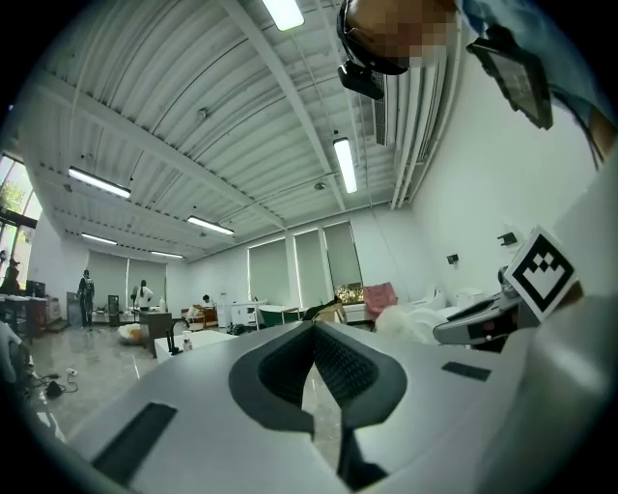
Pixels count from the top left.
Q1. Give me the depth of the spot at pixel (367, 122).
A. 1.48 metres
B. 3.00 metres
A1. A

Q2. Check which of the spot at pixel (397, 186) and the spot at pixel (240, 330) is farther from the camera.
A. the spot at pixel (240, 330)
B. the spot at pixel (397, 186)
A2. A

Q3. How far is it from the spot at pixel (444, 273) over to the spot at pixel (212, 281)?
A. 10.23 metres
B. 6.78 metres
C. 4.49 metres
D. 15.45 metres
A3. B

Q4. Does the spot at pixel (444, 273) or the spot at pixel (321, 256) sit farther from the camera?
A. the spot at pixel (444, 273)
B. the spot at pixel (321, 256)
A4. B

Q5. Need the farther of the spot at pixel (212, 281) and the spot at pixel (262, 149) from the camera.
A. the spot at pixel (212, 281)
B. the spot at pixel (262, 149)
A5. A

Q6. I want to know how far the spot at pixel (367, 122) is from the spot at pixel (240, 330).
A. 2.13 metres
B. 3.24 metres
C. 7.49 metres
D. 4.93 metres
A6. D

